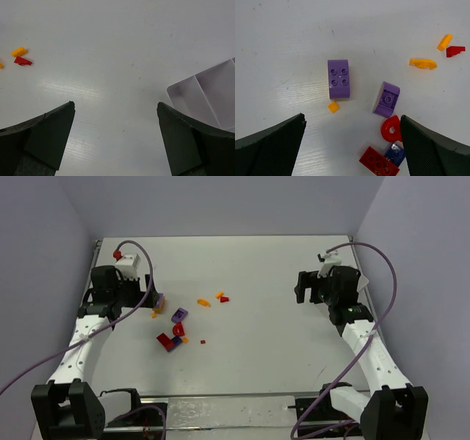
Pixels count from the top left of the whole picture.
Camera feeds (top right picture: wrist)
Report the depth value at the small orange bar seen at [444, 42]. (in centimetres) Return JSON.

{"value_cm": 32.6}

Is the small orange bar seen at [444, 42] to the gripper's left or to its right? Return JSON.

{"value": "right"}

